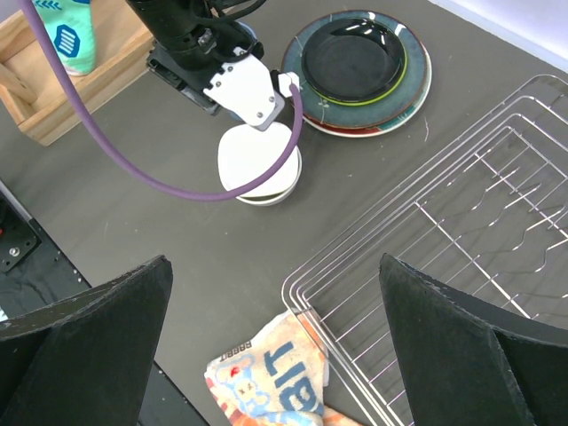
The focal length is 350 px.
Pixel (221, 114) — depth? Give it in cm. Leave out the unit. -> 56.4
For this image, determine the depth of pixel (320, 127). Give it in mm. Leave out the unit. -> 505
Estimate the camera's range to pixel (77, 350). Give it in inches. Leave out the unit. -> 3.1
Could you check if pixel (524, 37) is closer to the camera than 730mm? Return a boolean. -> True
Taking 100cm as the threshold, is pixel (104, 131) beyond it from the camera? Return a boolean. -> False
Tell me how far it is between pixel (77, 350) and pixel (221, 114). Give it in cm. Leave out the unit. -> 52.6
